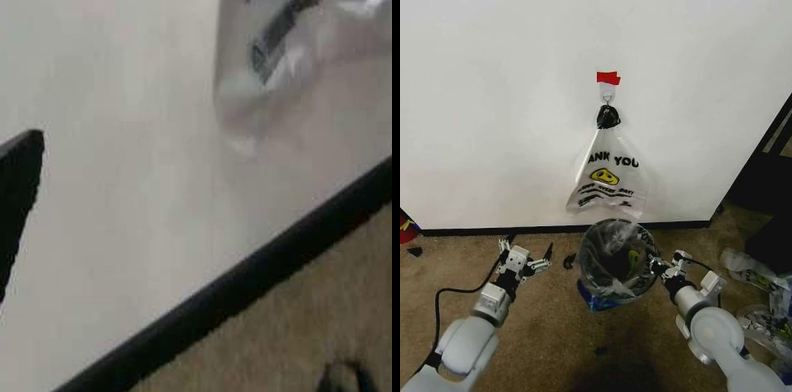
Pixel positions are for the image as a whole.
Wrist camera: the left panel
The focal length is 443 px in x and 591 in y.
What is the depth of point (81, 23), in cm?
35.6
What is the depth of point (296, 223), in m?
0.520
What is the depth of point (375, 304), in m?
0.487
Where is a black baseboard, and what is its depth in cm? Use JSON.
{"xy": [290, 264], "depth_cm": 53.1}
